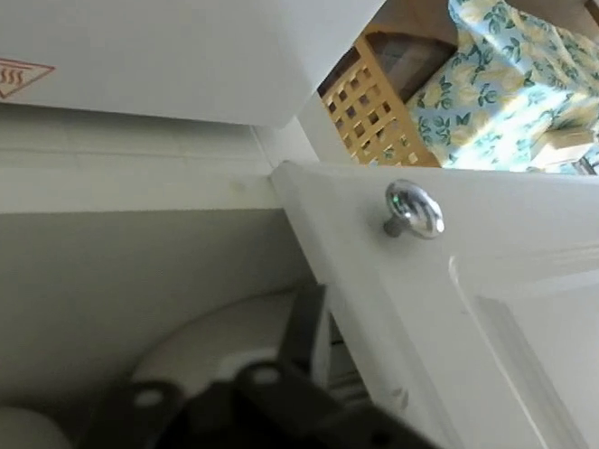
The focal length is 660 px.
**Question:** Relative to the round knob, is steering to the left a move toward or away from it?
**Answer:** away from

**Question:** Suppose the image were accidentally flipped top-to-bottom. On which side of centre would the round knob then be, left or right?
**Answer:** right

